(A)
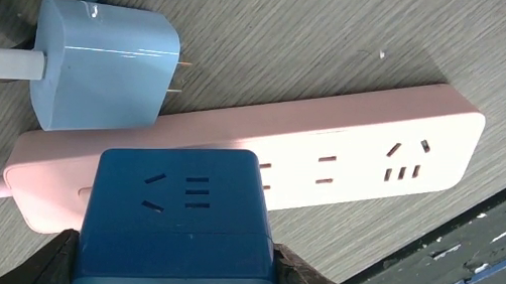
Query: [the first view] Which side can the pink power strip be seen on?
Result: right
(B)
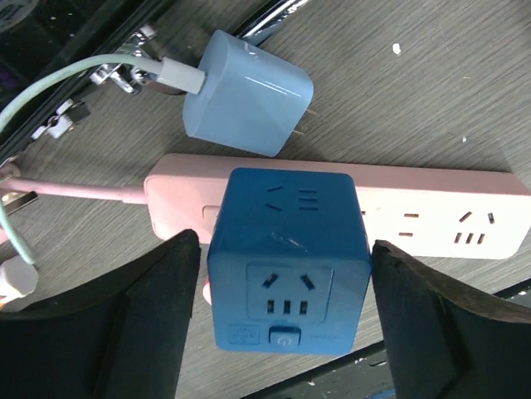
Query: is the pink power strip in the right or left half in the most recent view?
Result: right
